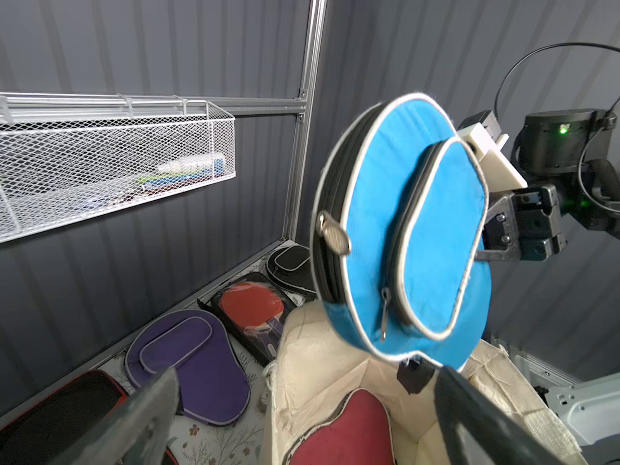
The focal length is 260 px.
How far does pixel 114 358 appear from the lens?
0.533 meters

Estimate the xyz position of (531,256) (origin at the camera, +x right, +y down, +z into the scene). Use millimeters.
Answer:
(218, 22, 261)

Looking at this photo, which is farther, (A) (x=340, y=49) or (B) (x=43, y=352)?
(A) (x=340, y=49)

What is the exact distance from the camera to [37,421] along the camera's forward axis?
406 millimetres

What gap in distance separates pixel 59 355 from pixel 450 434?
675mm

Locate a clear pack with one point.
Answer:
(250,309)

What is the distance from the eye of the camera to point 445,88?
24.34 inches

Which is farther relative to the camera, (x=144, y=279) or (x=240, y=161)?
(x=240, y=161)

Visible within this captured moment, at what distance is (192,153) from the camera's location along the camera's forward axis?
0.447 meters

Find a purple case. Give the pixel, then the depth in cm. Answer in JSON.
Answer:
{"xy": [190, 353], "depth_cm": 54.5}

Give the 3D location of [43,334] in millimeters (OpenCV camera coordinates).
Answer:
(-472, 169, 450)

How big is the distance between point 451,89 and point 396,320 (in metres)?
0.638

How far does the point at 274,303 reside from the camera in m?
0.692

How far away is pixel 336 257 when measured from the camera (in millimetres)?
142

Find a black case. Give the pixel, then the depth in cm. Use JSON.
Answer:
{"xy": [290, 261], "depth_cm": 82.6}

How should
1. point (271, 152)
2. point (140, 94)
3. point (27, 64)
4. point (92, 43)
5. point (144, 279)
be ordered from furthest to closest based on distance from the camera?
1. point (271, 152)
2. point (144, 279)
3. point (140, 94)
4. point (92, 43)
5. point (27, 64)

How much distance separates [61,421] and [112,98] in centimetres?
49.2

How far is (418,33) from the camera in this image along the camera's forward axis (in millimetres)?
610

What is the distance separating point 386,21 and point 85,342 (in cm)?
94.6

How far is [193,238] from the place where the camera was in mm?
650
